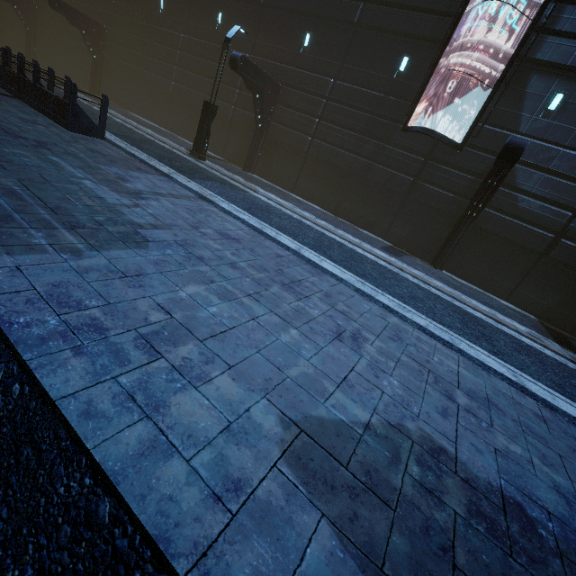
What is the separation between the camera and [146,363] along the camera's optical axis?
2.33m

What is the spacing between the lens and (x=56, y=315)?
2.40 meters

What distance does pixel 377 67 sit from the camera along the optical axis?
13.7 metres

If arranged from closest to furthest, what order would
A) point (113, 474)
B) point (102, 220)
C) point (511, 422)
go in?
point (113, 474) → point (511, 422) → point (102, 220)

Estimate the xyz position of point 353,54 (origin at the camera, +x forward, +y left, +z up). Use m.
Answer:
(14.14, -3.20, 11.47)

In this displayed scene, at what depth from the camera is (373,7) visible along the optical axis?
520 inches

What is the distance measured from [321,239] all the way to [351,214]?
7310 millimetres

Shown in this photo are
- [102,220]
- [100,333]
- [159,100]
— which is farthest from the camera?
[159,100]

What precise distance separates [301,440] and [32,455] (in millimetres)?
1759

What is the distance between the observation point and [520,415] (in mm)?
4027

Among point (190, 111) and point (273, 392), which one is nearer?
point (273, 392)

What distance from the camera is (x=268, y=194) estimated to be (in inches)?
512

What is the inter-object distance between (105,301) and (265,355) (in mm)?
1633

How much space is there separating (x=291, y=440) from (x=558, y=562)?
2.24 meters

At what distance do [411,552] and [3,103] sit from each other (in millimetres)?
13098

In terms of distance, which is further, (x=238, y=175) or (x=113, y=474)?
(x=238, y=175)

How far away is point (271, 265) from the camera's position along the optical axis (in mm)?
5328

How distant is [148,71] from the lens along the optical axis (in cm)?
2147

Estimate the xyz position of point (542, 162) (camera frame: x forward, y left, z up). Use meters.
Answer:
(11.16, -9.85, 4.86)

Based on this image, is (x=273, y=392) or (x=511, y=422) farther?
(x=511, y=422)

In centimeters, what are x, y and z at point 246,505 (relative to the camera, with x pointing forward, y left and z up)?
(171, 25, -129)

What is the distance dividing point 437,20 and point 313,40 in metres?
5.98

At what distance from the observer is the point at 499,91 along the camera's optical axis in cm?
1134
